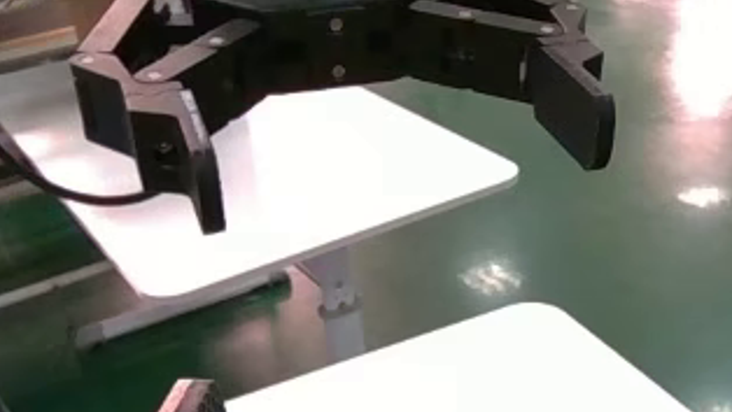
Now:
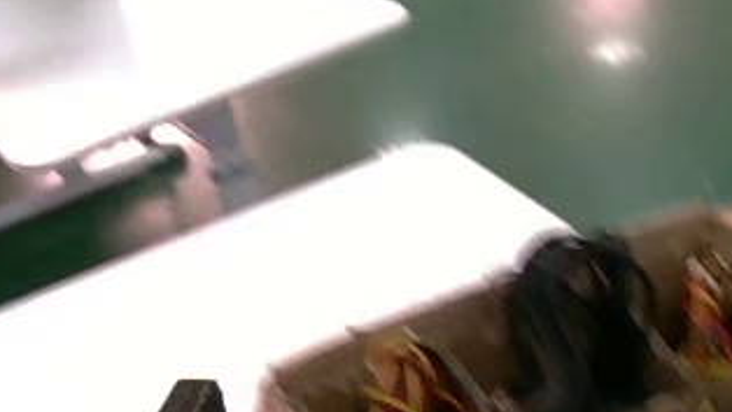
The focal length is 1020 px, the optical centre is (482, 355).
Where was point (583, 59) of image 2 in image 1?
[678, 210]
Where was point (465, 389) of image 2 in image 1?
out of view
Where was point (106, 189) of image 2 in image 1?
[210, 307]
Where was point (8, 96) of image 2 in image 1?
[140, 229]
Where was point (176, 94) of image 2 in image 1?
[296, 235]
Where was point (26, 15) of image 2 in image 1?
hidden
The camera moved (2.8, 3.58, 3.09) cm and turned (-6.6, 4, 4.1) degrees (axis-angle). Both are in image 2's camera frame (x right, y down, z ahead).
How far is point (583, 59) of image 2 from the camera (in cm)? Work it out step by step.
In image 1: (678, 210)
Lens distortion: small
With the camera's turn undone = (678, 210) rotated by (6.6, -4, -4.1) degrees = (594, 78)
Shift in y = 78 - 59 = 19 px
Pixels from centre = 78 - 355 = -277 px
Depth = (focal length * move down - pixels from centre * move ahead) / shift = (1020 * 3.58 - (-277) * 3.09) / 19 = (3651.6 - (-855.93)) / 19 = 4507.53 / 19 = 237.2 cm
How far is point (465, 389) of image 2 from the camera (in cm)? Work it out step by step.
In image 1: out of view, so can't triangulate
Depth ~ 44.3 cm
